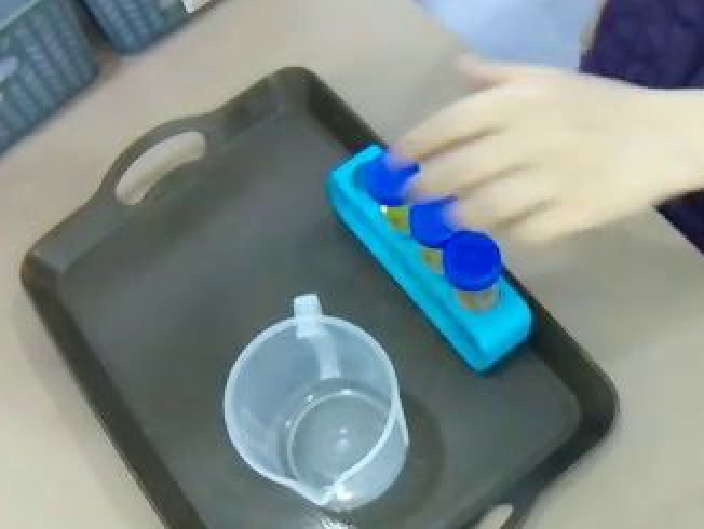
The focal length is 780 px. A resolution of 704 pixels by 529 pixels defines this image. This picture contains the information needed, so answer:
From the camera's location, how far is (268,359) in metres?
0.446

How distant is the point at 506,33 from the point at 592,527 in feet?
5.178

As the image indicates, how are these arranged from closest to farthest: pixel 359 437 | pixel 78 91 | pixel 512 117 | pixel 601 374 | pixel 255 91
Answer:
pixel 512 117 < pixel 601 374 < pixel 359 437 < pixel 255 91 < pixel 78 91

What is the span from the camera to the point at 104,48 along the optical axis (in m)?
0.729

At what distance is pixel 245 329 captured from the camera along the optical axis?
1.856ft

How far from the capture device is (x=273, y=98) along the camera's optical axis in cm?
64.5

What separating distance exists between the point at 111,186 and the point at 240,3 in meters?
0.233

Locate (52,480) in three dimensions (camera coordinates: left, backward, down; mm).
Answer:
(226, -543, 155)

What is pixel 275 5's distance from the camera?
2.358ft

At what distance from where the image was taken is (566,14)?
185.5cm

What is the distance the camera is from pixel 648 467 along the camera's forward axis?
0.481m

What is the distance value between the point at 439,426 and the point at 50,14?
1.518 ft

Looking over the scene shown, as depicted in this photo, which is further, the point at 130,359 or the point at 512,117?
the point at 130,359

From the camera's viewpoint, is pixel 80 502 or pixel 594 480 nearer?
pixel 594 480

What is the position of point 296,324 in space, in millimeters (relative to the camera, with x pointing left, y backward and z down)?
(31, -438, 33)

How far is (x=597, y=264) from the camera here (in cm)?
55.1

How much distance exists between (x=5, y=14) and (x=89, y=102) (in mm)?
197

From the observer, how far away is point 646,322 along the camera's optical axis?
0.526 meters

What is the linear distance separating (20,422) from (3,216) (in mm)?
195

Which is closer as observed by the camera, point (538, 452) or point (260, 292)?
point (538, 452)

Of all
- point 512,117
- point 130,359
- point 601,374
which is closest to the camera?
point 512,117

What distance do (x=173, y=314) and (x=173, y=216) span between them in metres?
0.085

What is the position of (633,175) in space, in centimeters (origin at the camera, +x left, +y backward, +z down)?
(-14.4, -38.5, -4.8)
